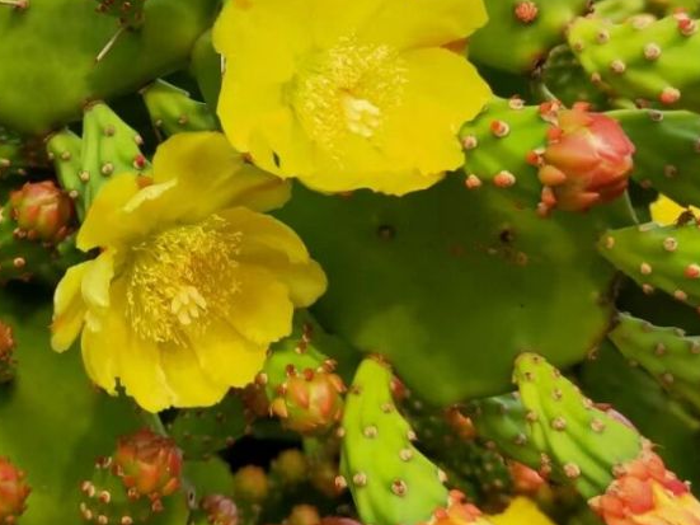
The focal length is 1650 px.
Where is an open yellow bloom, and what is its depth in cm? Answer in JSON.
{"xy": [186, 276], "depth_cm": 45.9}
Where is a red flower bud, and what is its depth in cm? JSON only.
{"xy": [659, 511], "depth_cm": 41.0}
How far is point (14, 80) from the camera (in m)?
0.518
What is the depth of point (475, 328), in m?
0.470
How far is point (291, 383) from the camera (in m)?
0.460
